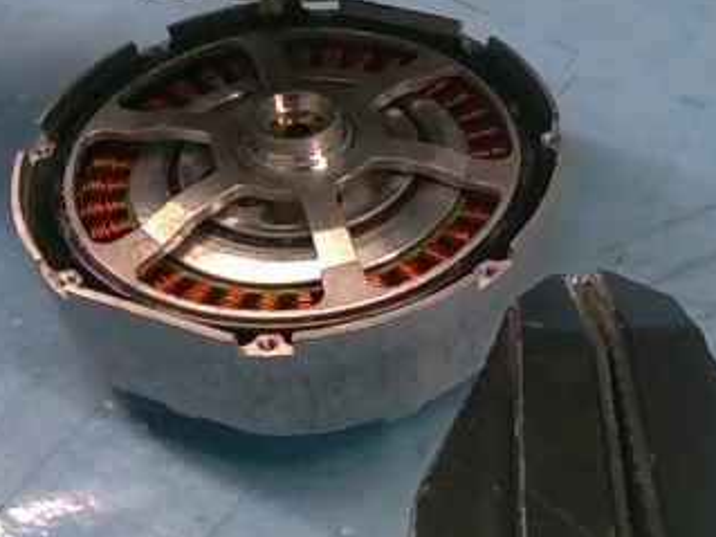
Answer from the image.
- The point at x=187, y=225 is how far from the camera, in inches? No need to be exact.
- Estimated at 6 inches.
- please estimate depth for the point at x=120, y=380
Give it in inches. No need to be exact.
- I'd say 6 inches.
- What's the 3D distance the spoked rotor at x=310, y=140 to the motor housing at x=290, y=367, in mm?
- Looks like 45 millimetres.
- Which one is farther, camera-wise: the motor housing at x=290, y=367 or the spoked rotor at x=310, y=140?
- The spoked rotor is more distant.
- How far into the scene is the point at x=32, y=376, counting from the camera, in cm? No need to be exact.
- 18 centimetres or so.
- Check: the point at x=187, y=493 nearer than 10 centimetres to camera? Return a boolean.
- False
